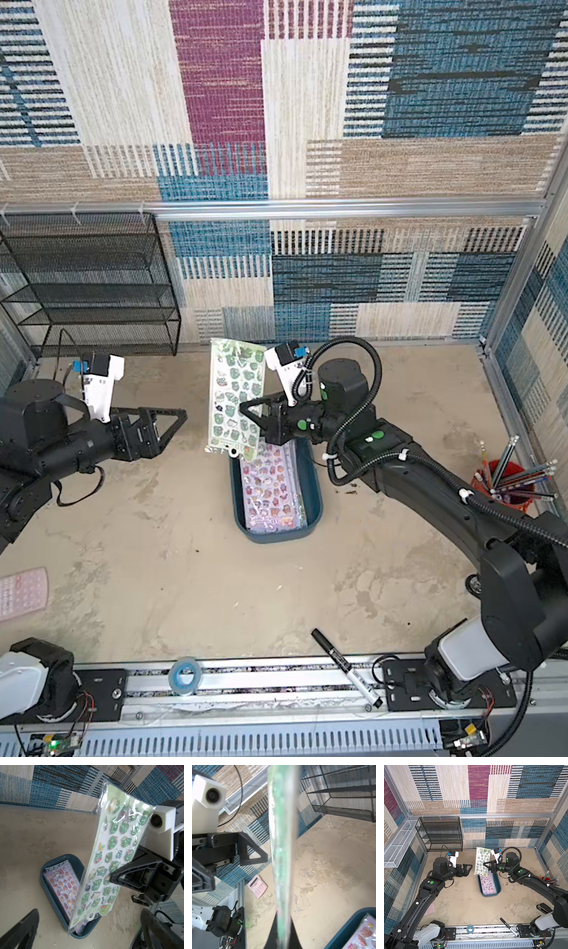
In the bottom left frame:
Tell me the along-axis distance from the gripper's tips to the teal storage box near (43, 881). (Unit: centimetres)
18.3 centimetres
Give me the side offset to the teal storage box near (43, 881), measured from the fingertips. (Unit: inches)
5.6 inches to the left
